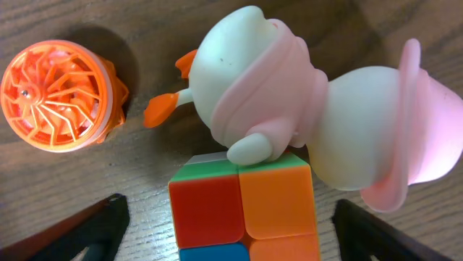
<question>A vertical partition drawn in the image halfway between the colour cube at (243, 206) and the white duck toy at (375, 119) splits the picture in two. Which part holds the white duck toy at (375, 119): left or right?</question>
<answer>Right</answer>
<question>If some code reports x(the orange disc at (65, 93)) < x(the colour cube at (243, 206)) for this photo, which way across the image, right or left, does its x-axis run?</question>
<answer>Right</answer>
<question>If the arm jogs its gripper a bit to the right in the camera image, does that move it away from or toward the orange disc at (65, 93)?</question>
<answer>Away from</answer>
